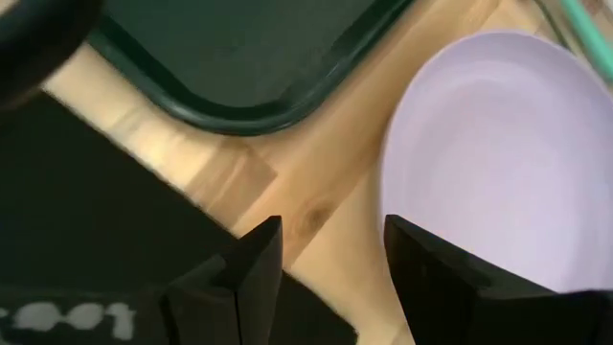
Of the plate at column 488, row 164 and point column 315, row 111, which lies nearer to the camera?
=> Point column 315, row 111 is nearer.
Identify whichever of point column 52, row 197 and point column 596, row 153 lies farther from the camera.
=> Point column 596, row 153 is more distant.
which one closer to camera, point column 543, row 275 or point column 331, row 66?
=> The closer one is point column 331, row 66.
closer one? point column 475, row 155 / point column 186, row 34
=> point column 186, row 34
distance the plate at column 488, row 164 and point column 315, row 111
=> That's roughly 14.8 cm.
